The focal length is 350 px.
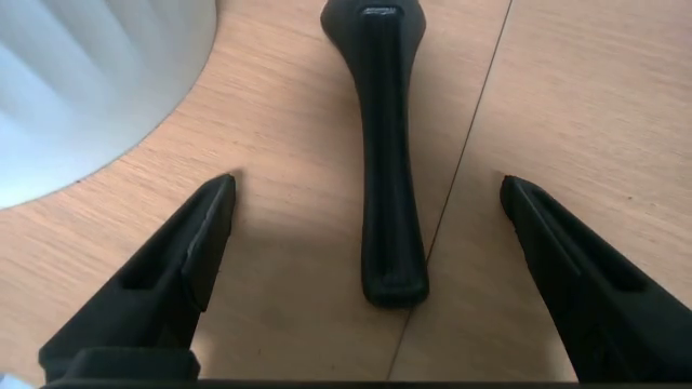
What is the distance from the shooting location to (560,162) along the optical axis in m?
0.13

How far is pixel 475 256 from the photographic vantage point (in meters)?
0.12

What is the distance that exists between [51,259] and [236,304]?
0.07 metres

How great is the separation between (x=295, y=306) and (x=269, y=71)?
9.5 cm

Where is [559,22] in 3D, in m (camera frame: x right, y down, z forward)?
(0.102, -0.081, 0.166)

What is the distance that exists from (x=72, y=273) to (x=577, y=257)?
147 mm

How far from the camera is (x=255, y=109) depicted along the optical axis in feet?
0.46

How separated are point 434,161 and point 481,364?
0.225 feet

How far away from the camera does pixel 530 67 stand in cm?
15.3

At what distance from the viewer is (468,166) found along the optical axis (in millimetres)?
131

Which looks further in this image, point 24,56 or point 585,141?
point 585,141

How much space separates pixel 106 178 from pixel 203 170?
0.116 ft

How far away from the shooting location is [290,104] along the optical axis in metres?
0.14

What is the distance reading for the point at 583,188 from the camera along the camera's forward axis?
0.13m

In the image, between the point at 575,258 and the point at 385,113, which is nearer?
the point at 575,258

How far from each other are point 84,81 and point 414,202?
0.11 metres

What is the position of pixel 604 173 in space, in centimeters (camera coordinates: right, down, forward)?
(9.7, -0.8, 13.1)

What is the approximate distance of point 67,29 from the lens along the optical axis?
0.10 m

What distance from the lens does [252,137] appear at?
0.441ft

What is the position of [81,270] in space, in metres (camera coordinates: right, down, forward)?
(-0.086, 0.025, 0.115)

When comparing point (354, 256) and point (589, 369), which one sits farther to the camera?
point (354, 256)
